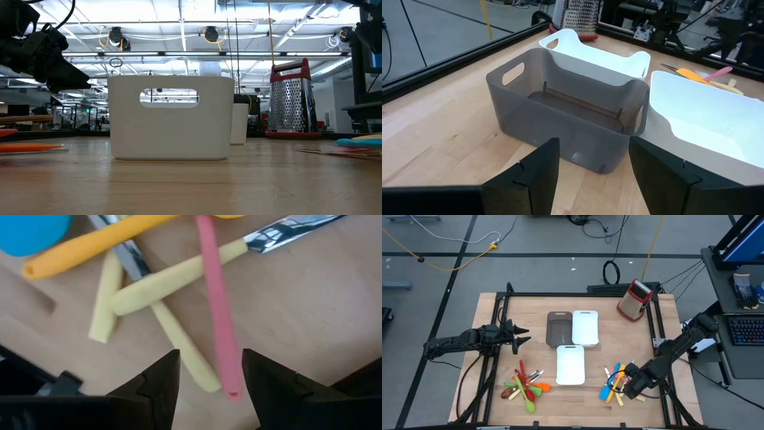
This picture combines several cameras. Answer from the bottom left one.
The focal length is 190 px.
the pink handle at pixel (216, 317) distance (gripper tips) (metres)	0.040
left or right from the jaws to the orange handle at pixel (89, 241)	left
the blue spoon at pixel (26, 229) fingertip range (metres)	0.149
Vertical fingertip aim correction toward the orange handle at pixel (89, 241) (wrist cam)	up
gripper advance to level with the orange handle at pixel (89, 241) (metres)	0.046
